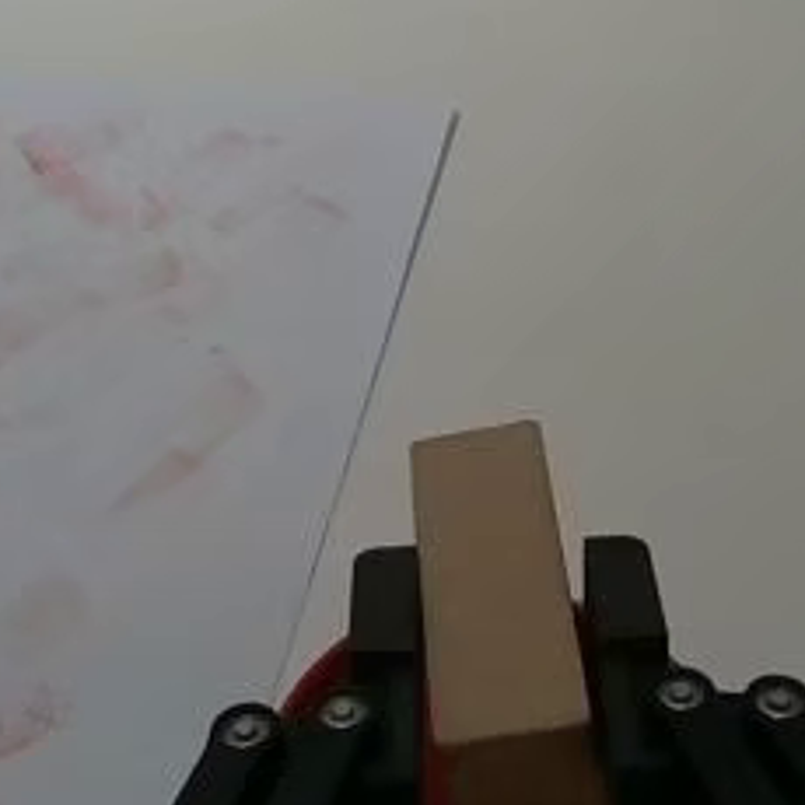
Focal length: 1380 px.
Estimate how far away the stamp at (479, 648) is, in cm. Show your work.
Real size ≈ 1.8 cm
Edges: (423, 658), (579, 632)
Size in pixels = sqrt((579 - 423)^2 + (658 - 632)^2) = 158 px
Distance from the camera = focal length * real size / size in pixels = 1380 * 1.8 / 158 = 15.7 cm
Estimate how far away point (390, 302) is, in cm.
28.0
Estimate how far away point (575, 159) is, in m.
0.316
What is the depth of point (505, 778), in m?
0.148
